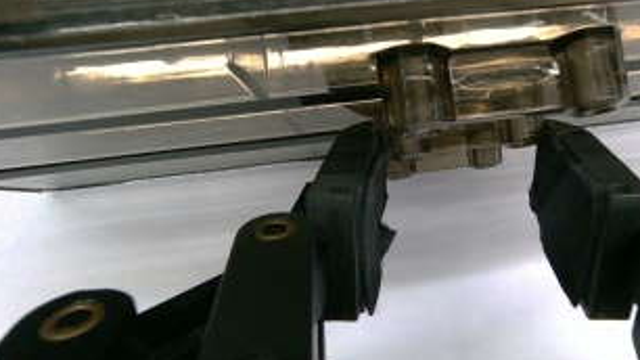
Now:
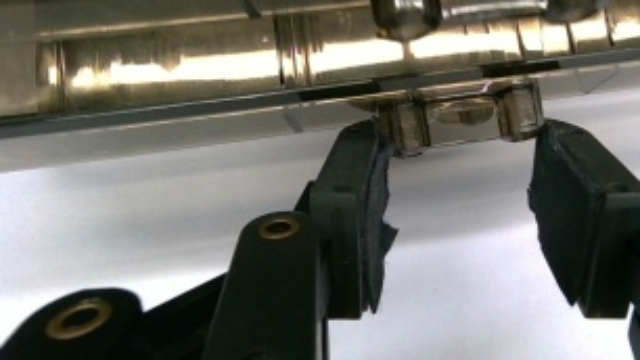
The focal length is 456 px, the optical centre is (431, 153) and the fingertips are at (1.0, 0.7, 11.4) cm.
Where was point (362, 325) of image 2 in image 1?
[360, 330]
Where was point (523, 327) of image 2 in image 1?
[523, 333]
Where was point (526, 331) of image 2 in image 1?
[525, 337]
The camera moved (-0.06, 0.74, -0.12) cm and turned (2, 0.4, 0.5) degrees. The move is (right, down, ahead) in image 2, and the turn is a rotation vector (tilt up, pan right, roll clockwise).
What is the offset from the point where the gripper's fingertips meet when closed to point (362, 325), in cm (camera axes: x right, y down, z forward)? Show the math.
In image 1: (360, 330)
Lens distortion: small
Corrected for the turn = (360, 330) rotated by (-2, -0.4, -0.5) degrees = (357, 349)
Disparity in y = 349 − 325 = 24 px
Pixels from centre = 349 − 153 = 196 px
Depth = (focal length × move down − pixels from centre × move ahead) / disparity = (456 × 0.74 − 196 × (-0.12)) / 24 = (337.44 − (-23.52)) / 24 = 360.96 / 24 = 15.0 cm
Right of the camera = (x − centre x) × depth / focal length = (362 − 431) × 15.0 / 456 = -2.3 cm
Down from the camera = (y − centre y) × depth / focal length = (325 − 153) × 15.0 / 456 = 5.7 cm
From the fingertips = (right, down, depth) − fingertips = (-2.3, 5.7, 15.0) − (1.0, 0.7, 11.4) = (-3.3, 5.0, 3.6) cm
Between the fingers? no
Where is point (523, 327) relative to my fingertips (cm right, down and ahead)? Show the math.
In image 1: (523, 333)
Lens distortion: small
Corrected for the turn = (523, 333) rotated by (-2, -0.4, -0.5) degrees = (523, 351)
Disparity in y = 351 − 327 = 24 px
Pixels from centre = 351 − 153 = 198 px
Depth = (focal length × move down − pixels from centre × move ahead) / disparity = (456 × 0.74 − 198 × (-0.12)) / 24 = (337.44 − (-23.76)) / 24 = 361.2 / 24 = 15.0 cm
Right of the camera = (x − centre x) × depth / focal length = (523 − 431) × 15.0 / 456 = 3.0 cm
Down from the camera = (y − centre y) × depth / focal length = (327 − 153) × 15.0 / 456 = 5.7 cm
From the fingertips = (right, down, depth) − fingertips = (3.0, 5.7, 15.0) − (1.0, 0.7, 11.4) = (2.0, 5.0, 3.6) cm
Between the fingers? no
